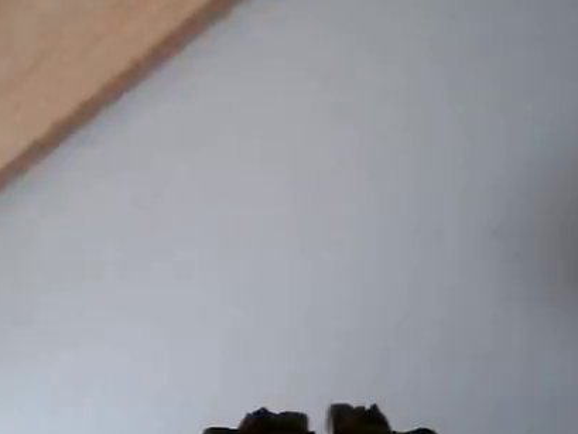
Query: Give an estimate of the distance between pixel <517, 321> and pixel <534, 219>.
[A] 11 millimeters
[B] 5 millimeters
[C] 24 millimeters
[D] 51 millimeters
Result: C
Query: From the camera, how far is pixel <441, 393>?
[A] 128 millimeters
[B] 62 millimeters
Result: A
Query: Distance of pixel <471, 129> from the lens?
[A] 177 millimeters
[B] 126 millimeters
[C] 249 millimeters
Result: B
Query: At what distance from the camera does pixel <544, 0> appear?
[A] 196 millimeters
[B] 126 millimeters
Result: B
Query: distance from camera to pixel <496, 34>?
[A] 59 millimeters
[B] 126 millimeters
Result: B
